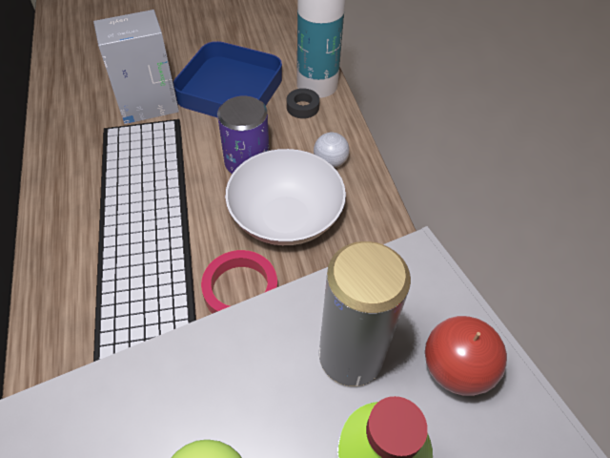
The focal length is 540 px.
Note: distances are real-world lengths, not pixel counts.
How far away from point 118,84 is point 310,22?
0.325 m

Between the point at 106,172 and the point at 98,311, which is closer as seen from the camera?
the point at 98,311

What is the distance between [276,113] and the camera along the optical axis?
0.949 meters

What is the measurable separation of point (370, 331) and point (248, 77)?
753 mm

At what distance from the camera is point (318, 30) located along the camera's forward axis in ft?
2.835

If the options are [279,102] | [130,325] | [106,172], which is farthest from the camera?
[279,102]

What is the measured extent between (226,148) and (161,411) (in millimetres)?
478

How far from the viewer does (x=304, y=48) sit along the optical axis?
2.960 ft

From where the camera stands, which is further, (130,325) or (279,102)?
(279,102)

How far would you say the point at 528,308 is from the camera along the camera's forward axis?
5.480 ft

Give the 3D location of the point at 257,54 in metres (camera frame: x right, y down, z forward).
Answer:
(-0.089, -0.325, 1.002)

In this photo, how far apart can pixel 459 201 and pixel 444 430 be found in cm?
157.9

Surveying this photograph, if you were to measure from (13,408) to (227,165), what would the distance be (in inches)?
20.03

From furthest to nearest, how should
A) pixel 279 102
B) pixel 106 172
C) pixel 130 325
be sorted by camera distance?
pixel 279 102, pixel 106 172, pixel 130 325

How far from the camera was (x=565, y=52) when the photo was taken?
243.7cm

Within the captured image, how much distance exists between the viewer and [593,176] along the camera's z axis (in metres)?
1.999

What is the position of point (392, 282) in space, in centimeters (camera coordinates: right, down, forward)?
(5.4, 3.3, 33.8)

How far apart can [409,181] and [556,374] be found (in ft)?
2.578

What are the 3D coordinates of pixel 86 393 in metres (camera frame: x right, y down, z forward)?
(-0.176, 0.132, 0.425)

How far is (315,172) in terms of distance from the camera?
2.696ft

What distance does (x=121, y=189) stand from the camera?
816 mm

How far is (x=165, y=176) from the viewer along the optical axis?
83.3 cm
